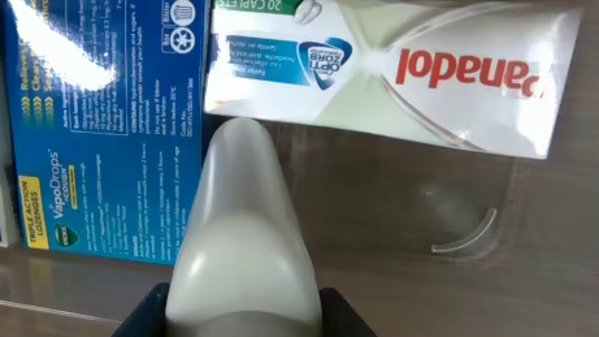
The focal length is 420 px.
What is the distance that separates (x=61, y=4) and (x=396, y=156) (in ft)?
0.476

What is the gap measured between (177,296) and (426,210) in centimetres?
13.8

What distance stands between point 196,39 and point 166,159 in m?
0.045

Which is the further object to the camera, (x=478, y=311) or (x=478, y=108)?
(x=478, y=311)

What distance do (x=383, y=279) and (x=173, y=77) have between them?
131 mm

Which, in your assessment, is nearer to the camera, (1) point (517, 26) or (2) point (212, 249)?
(2) point (212, 249)

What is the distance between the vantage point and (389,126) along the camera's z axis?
0.484ft

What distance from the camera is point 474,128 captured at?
0.480 feet

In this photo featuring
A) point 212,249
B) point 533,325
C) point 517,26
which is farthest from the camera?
point 533,325

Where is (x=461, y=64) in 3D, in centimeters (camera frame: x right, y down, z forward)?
(5.2, -3.4, 14.0)

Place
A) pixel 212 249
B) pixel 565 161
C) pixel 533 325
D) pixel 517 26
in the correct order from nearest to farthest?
pixel 212 249 → pixel 517 26 → pixel 565 161 → pixel 533 325

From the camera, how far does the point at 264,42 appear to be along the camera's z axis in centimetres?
14.3

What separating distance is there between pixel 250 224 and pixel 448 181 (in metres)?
0.130

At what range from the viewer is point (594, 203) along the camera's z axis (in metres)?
0.186

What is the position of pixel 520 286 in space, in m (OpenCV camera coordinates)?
(0.097, 0.052, 0.198)

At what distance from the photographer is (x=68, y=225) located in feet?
0.543

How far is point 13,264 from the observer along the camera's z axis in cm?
18.4

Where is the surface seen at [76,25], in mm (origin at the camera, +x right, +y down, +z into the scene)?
(-81, -52, 142)

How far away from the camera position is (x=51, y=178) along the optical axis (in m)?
0.159

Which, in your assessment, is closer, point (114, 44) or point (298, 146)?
point (114, 44)

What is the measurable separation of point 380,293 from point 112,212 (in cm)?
12.7

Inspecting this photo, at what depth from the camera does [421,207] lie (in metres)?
0.191

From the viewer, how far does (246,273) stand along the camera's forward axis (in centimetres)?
7.8
